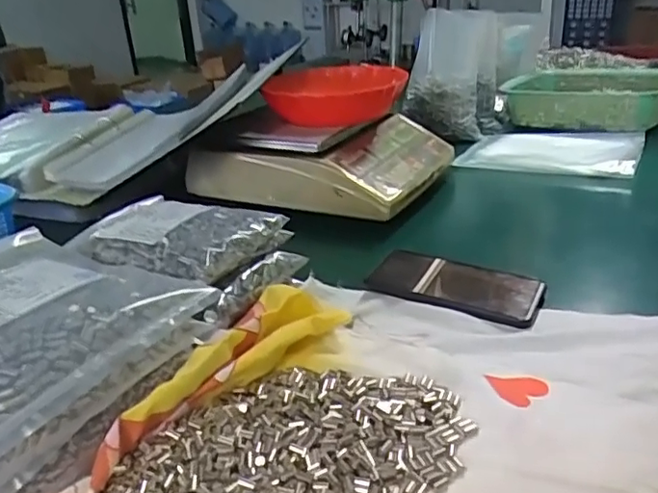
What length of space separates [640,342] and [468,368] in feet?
0.479

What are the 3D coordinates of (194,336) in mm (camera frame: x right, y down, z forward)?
(-103, 69, 450)

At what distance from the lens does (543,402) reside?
43.0cm

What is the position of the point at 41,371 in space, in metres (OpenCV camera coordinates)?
(-0.170, 0.074, 0.347)

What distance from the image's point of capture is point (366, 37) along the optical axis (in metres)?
1.723

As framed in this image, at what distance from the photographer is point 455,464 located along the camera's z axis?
15.04 inches

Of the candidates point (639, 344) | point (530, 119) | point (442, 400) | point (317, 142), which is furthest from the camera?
point (530, 119)

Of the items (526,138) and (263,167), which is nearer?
(263,167)

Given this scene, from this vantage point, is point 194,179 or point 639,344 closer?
point 639,344

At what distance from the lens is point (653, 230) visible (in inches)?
26.35

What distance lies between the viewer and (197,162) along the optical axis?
834 millimetres

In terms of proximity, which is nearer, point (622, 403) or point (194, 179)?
point (622, 403)

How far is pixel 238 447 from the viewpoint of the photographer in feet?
1.267

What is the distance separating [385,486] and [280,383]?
0.420 ft

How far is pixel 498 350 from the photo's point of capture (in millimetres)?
493

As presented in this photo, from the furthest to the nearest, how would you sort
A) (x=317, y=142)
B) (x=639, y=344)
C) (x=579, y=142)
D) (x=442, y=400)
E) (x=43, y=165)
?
(x=579, y=142), (x=43, y=165), (x=317, y=142), (x=639, y=344), (x=442, y=400)

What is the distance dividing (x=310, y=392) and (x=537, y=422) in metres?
0.164

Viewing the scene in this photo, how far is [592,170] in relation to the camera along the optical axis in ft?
2.790

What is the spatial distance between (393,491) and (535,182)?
0.622 m

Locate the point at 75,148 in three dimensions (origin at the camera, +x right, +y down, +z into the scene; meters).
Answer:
(-0.395, -0.152, 0.915)

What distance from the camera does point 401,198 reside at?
0.752 meters

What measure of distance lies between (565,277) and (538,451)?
290 millimetres

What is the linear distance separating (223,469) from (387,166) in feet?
1.657
